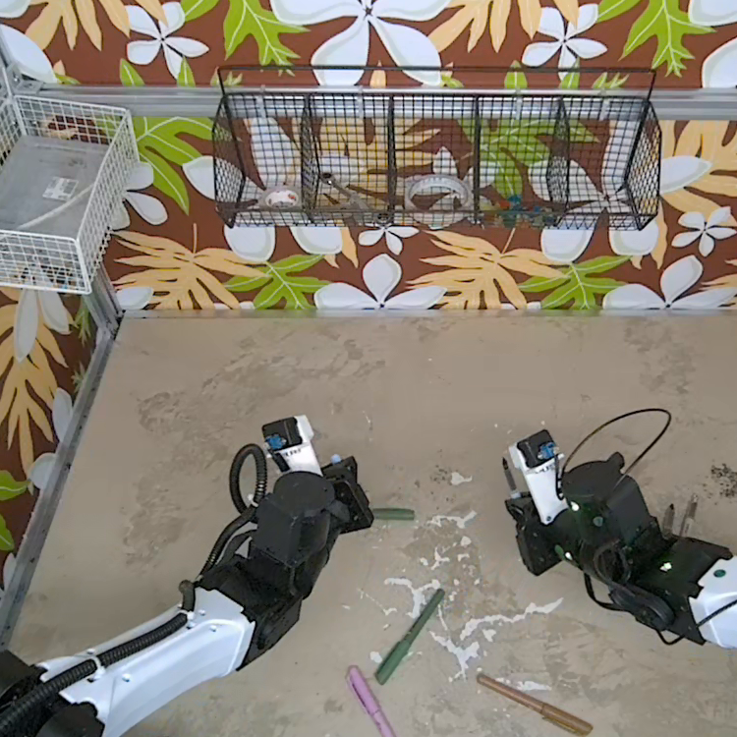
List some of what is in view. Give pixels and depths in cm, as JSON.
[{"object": "black wire basket", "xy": [396, 145], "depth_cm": 98.5}, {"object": "white tape roll", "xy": [444, 196], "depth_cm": 109.4}, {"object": "pink pen", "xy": [356, 676], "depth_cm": 84.7}]
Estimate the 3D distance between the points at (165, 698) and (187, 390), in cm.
65.5
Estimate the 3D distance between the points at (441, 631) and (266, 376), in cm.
49.1
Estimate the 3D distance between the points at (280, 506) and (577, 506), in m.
0.270
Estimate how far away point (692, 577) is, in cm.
61.0
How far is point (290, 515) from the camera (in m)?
0.636
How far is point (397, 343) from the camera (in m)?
1.188
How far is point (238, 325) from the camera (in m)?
1.236
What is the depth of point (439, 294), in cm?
124.2
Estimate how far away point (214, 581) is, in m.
0.637
